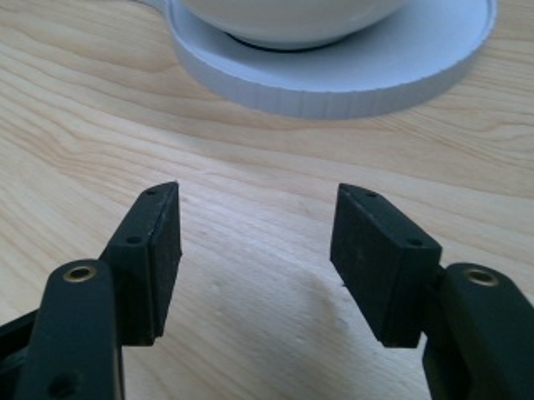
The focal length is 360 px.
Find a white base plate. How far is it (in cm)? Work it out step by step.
Position in the image: (399, 62)
Edges: (179, 59), (473, 59)
Apparent size = 473 - 179 = 294 px
Actual size: about 13.6 cm
Depth = focal length * actual size / apparent size = 360 * 13.6 / 294 = 16.7 cm
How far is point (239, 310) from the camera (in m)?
0.116
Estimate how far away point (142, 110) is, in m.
0.173
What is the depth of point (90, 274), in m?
0.068
